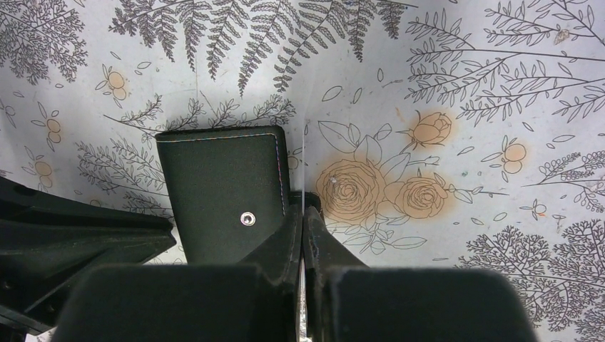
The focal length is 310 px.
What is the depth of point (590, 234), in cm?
16.8
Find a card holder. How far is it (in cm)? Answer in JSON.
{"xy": [221, 185], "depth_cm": 17.6}
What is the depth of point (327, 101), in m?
0.17
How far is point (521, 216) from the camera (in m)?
0.17
